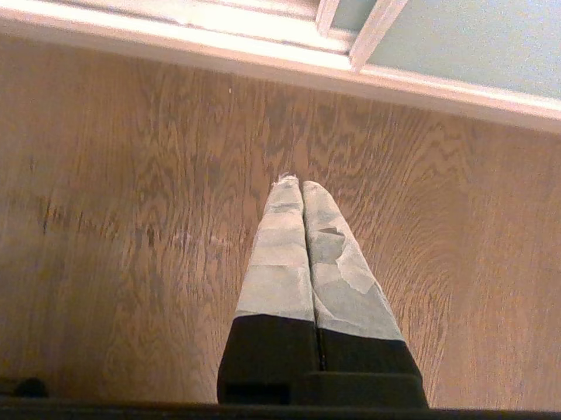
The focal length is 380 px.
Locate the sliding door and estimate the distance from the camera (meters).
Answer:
(502, 46), 0.441 meters

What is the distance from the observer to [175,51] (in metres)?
0.574

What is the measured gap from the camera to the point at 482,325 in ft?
2.092

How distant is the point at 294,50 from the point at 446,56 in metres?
0.203

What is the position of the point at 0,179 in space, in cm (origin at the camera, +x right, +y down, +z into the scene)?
(-44.8, -4.8, 57.9)

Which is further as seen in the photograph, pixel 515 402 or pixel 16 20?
pixel 515 402

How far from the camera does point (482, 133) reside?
645mm

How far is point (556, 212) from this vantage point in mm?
651

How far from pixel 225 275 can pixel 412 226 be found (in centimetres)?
31.8

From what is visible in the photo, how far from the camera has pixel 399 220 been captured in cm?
63.1

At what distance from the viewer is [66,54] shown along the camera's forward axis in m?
0.591

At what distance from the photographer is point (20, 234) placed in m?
0.580

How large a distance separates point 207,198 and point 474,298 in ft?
1.549

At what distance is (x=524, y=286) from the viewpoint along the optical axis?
2.113 ft

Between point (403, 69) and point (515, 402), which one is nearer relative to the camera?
point (403, 69)

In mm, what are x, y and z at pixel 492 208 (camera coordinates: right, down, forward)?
(355, -2, 644)

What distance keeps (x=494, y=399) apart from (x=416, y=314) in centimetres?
19.7
